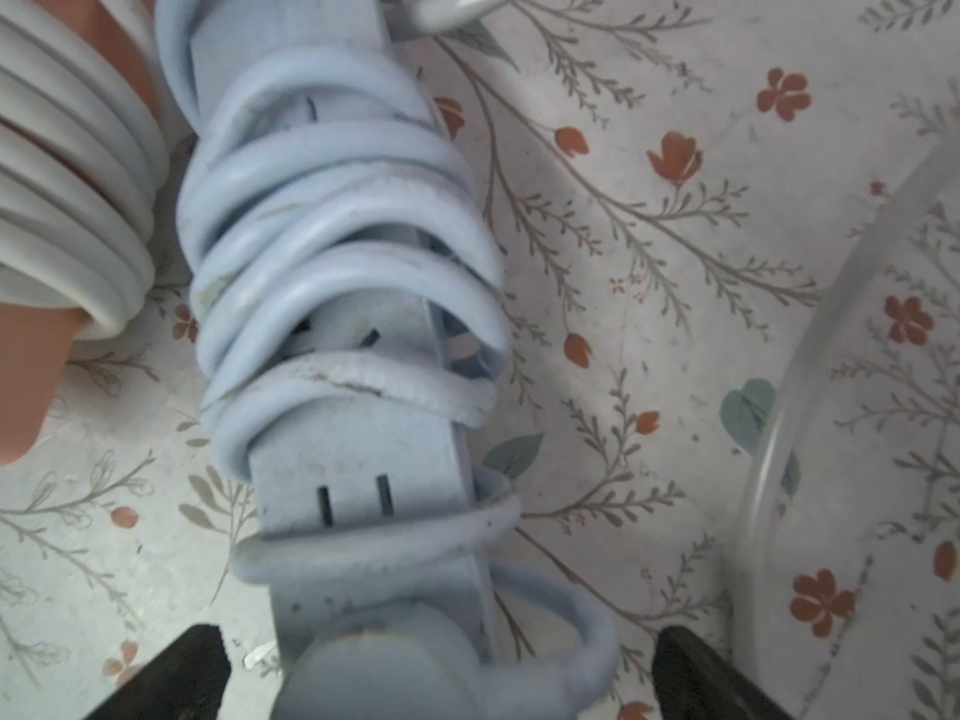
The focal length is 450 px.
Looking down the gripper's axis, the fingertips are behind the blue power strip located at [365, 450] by 0.7 centimetres.
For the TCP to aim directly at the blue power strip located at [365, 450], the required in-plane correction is 1.4 centimetres left and 4.3 centimetres up.
